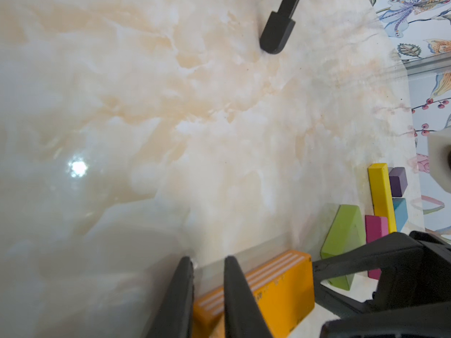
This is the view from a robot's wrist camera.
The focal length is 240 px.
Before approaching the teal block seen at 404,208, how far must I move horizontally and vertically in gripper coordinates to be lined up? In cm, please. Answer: 28.9 right, 16.5 down
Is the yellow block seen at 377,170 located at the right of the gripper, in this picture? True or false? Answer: true
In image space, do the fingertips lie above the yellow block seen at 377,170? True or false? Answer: false
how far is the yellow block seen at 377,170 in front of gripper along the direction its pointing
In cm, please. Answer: 18.0
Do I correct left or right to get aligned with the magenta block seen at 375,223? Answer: right
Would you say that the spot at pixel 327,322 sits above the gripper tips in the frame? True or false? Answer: false
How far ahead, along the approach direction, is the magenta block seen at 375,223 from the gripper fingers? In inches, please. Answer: 5.2
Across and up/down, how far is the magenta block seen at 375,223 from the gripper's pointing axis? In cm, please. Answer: 17.9 right, 11.0 down
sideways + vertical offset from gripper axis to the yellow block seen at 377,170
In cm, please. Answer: 20.2 right, 7.9 down
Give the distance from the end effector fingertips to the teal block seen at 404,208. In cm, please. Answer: 39.4
